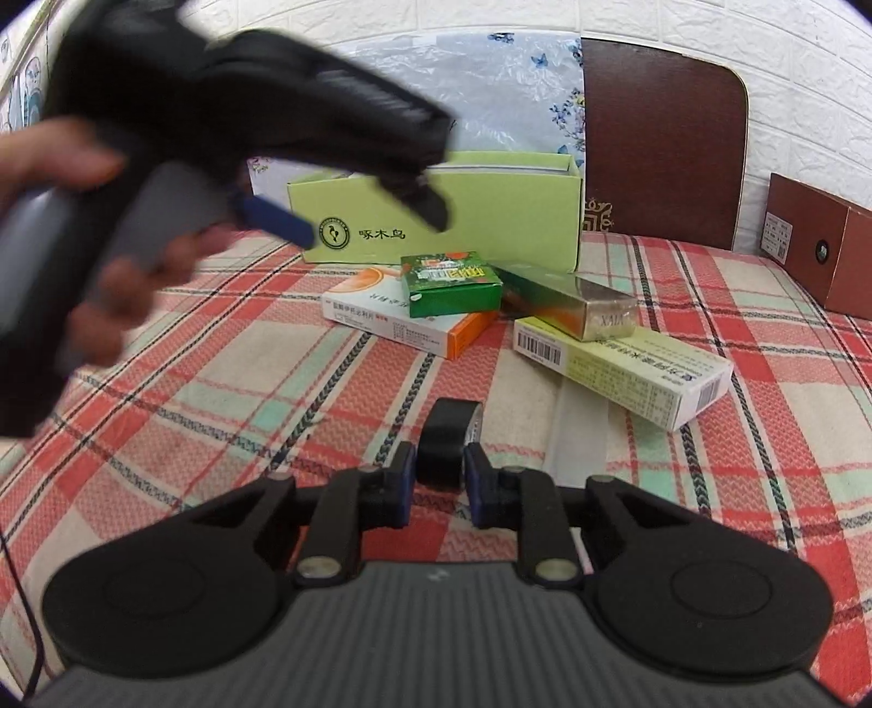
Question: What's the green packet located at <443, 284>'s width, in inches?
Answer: Roughly 2.4 in.

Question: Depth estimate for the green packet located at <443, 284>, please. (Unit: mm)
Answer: Close to 255 mm.

